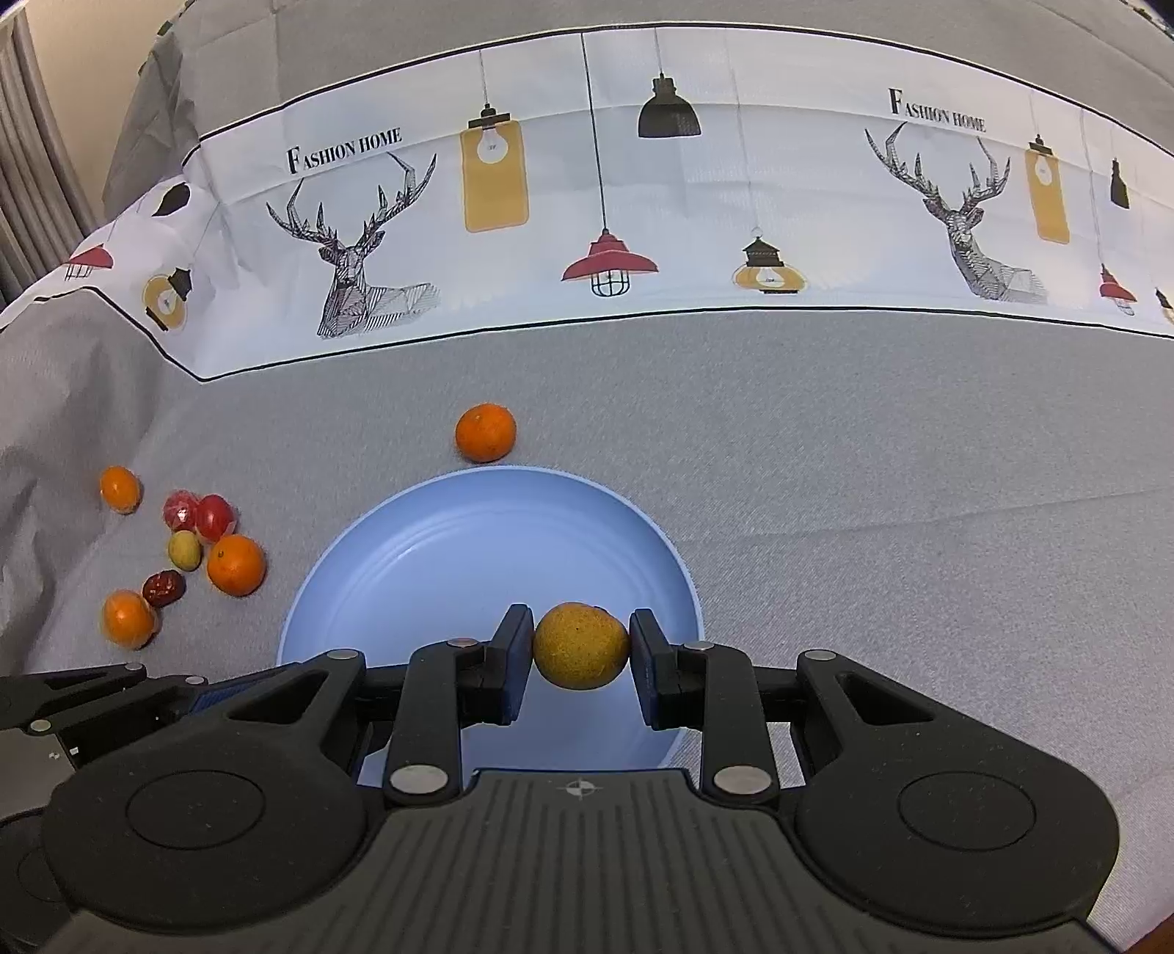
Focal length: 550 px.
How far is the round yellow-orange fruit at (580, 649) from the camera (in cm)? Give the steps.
True size ≈ 2.1 cm
Endpoints: (572, 690), (589, 605)
Size in pixels = sqrt((589 - 572)^2 + (690 - 605)^2) = 87 px
Distance from the camera = focal length * true size / size in pixels = 550 * 2.1 / 87 = 13.3 cm
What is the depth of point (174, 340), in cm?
42.0
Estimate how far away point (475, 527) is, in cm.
29.2
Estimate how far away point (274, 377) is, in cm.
42.8
